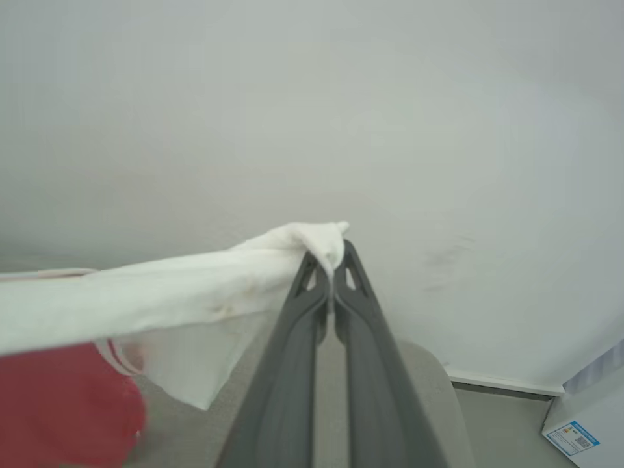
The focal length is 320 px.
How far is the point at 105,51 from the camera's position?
44.6 cm

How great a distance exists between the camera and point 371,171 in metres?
0.519

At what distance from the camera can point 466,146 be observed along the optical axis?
0.482 m

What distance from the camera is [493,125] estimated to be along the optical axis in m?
0.460

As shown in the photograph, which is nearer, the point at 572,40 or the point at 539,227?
the point at 572,40

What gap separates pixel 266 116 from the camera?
482 mm

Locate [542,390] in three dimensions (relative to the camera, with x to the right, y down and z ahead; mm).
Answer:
(627, 427, 819)

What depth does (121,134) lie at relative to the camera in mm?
518

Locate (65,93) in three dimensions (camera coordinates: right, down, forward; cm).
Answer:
(-37.5, -21.5, 48.5)

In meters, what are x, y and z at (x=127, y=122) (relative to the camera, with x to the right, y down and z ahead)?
(-0.291, -0.176, 0.505)

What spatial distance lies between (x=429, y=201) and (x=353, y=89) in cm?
23.0

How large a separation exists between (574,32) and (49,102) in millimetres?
764

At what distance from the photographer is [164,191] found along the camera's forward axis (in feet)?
1.881

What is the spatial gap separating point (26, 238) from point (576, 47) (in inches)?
40.34

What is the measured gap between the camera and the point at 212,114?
1.597ft

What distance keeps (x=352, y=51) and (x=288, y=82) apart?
9.9 centimetres

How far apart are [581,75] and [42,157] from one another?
2.820 feet

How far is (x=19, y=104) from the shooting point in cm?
50.2

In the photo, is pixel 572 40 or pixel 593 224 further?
pixel 593 224

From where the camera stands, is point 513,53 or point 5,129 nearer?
point 513,53

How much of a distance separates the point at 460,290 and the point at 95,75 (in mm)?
747
